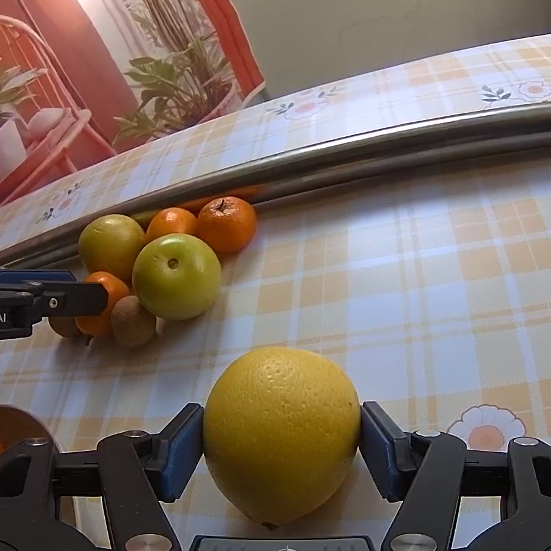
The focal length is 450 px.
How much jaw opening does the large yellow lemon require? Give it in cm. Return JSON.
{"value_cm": 4.3}
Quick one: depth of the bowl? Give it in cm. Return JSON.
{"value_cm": 22.6}
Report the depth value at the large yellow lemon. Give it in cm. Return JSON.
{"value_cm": 11.4}
